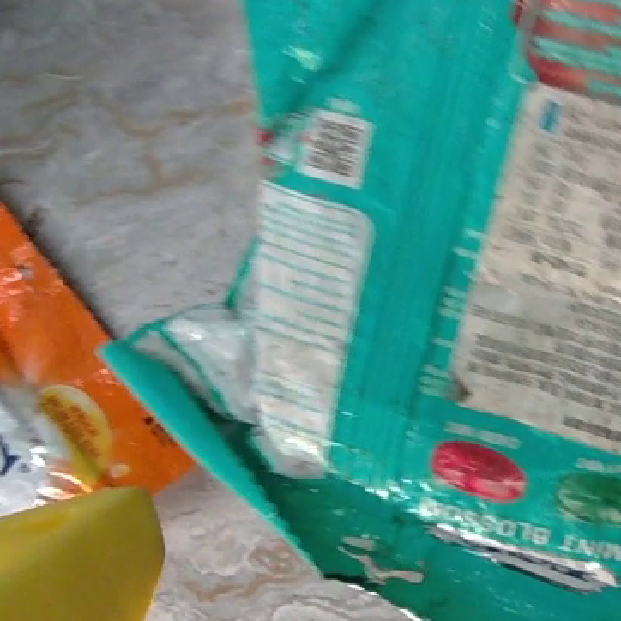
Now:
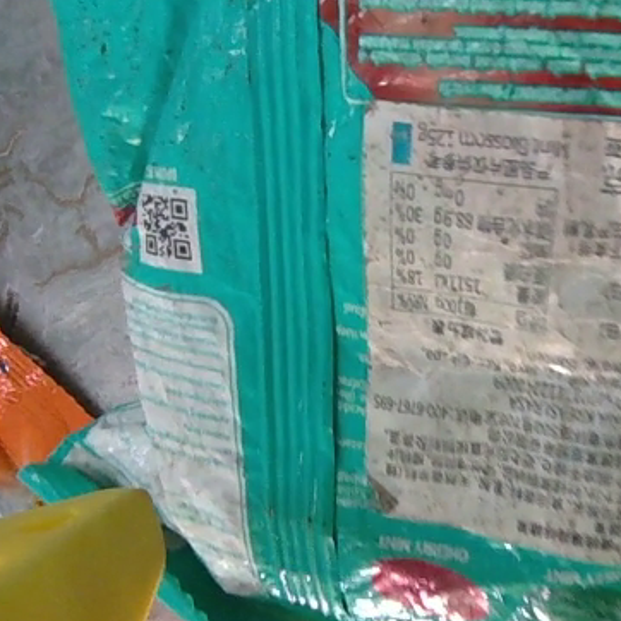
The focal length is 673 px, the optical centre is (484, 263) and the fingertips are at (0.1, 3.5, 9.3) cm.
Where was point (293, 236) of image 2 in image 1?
[444, 170]
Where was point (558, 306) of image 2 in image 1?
out of view
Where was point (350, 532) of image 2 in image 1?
[424, 416]
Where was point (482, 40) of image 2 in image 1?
out of view
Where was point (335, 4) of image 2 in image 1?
[522, 11]
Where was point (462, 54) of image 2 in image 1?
[608, 64]
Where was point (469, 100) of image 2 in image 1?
[606, 96]
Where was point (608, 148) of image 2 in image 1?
out of view
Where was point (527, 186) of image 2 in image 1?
out of view
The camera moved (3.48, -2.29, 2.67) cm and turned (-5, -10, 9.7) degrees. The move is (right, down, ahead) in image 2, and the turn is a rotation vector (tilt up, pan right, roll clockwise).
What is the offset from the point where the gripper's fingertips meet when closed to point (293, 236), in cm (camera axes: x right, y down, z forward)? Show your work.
Same point in image 1: (444, 170)
Lens distortion: small
With the camera's turn undone = (444, 170) rotated by (5, 10, -9.7) degrees = (541, 107)
Shift in x = 541 − 293 = 248 px
Pixels from centre = 541 − 484 = 57 px
Depth = (focal length × move right − pixels from centre × move ahead) / shift = (673 × 3.48 − 57 × 2.67) / 248 = (2342.04 − 152.19) / 248 = 2189.85 / 248 = 8.8 cm
Right of the camera = (x − centre x) × depth / focal length = (293 − 484) × 8.8 / 673 = -2.5 cm
Down from the camera = (y − centre y) × depth / focal length = (236 − 263) × 8.8 / 673 = -0.4 cm
Offset = (right, down, depth) − fingertips = (-2.5, -0.4, 8.8) − (0.1, 3.5, 9.3) = (-2.6, -3.9, -0.5) cm
Between the fingers? no
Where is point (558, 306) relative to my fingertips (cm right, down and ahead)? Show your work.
Same point in image 1: out of view, so can't triangulate
Depth by eye ≈ 8.3 cm
Right of the camera = (x − centre x) × depth / focal length = (558 − 484) × 8.3 / 673 = 0.9 cm
Down from the camera = (y − centre y) × depth / focal length = (306 − 263) × 8.3 / 673 = 0.5 cm
Offset = (right, down, depth) − fingertips = (0.9, 0.5, 8.3) − (0.1, 3.5, 9.3) = (0.8, -3.0, -1.0) cm
Between the fingers? no
